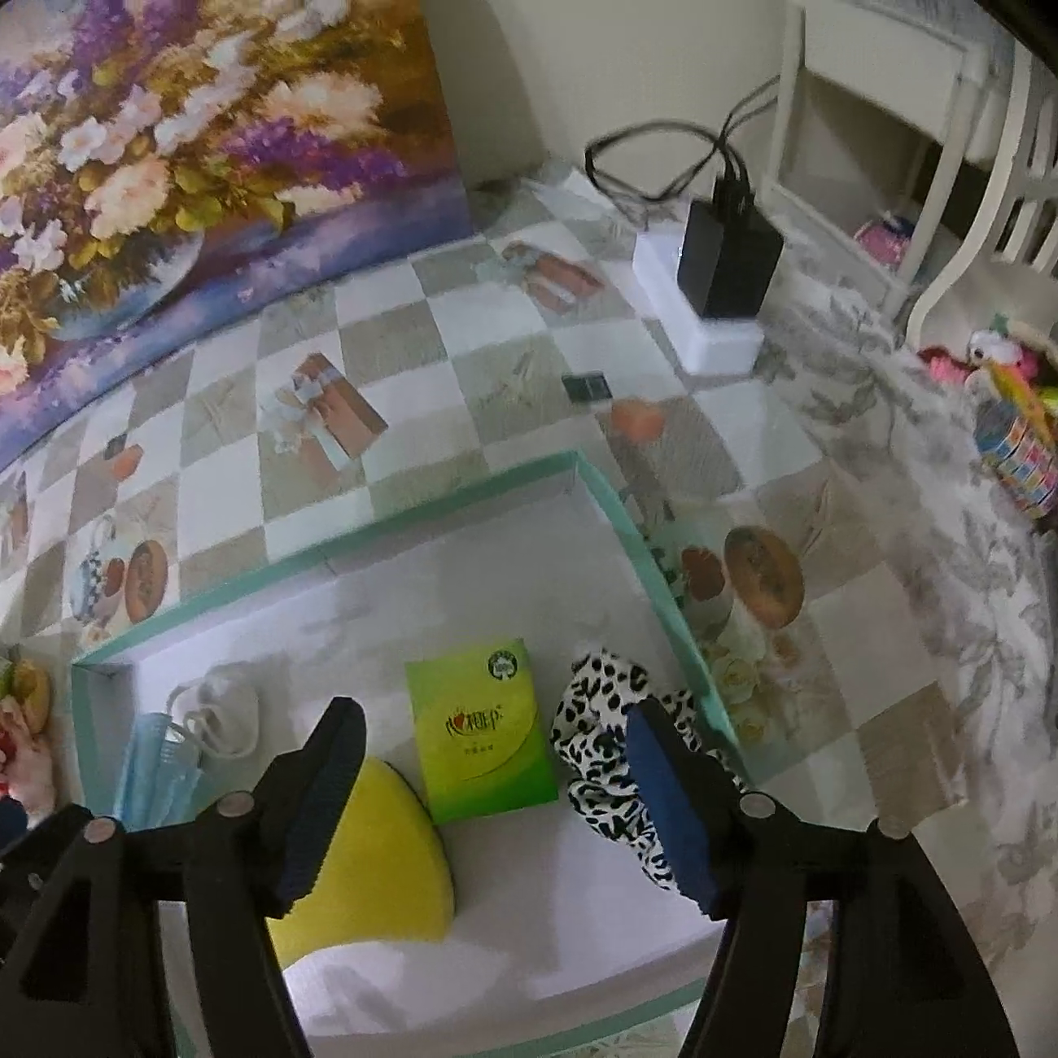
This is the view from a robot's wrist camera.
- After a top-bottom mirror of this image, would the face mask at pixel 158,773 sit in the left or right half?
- Left
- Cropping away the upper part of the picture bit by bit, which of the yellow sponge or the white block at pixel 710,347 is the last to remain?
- The yellow sponge
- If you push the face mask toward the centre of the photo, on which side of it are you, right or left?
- Left
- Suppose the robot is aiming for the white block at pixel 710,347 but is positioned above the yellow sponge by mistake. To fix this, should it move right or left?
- Right
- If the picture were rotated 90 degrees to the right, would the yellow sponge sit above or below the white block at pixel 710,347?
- Above
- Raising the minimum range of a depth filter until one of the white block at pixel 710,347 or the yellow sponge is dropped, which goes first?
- The yellow sponge
